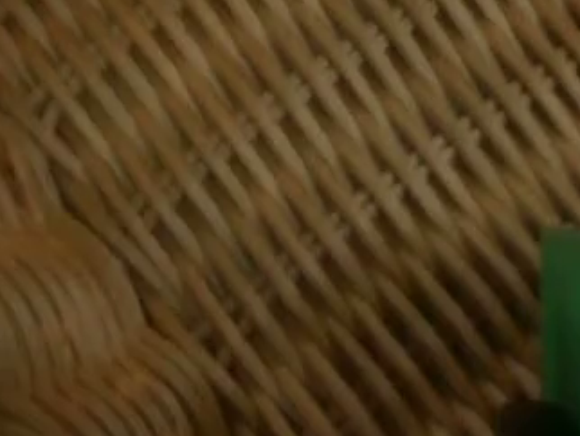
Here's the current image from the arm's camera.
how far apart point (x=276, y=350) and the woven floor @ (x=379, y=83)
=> roughly 4.8 centimetres
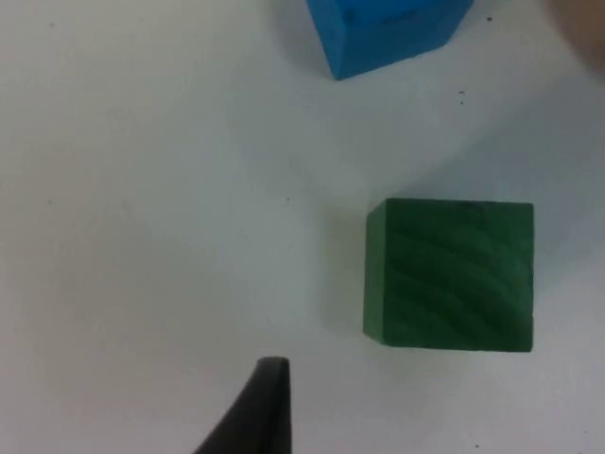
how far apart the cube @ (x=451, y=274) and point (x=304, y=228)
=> roughly 7.2 centimetres
